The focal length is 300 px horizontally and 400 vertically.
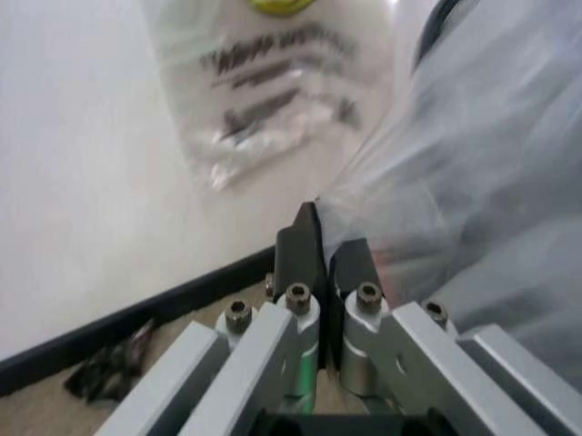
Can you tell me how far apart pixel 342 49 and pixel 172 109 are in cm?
20.7

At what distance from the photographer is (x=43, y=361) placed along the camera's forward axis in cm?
42.8

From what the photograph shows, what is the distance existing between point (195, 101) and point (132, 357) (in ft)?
1.040

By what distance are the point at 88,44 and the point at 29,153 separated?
0.372ft

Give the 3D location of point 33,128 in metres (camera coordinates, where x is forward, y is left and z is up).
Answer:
(0.308, 0.271, 0.073)

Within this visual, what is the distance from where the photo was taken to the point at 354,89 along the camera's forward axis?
1.155ft

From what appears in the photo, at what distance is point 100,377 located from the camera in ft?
1.454

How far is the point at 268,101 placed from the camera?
0.401m

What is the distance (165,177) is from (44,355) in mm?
274

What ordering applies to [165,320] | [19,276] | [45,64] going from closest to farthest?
[45,64] < [19,276] < [165,320]

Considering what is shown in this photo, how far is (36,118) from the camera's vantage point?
1.003 ft

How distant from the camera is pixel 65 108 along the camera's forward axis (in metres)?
0.310

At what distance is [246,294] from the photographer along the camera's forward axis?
0.520 metres

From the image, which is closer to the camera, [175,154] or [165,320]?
[175,154]

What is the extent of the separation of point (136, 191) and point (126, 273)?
10.7 cm

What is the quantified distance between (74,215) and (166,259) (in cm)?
12.7

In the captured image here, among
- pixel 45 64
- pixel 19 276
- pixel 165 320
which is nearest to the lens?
pixel 45 64

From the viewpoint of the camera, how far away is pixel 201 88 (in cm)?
35.0

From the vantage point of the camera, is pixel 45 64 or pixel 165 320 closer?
pixel 45 64

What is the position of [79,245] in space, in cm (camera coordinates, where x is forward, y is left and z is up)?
(38.0, 27.4, -2.5)

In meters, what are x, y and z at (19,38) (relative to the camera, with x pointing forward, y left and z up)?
(0.276, 0.255, 0.129)

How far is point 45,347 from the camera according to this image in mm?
422
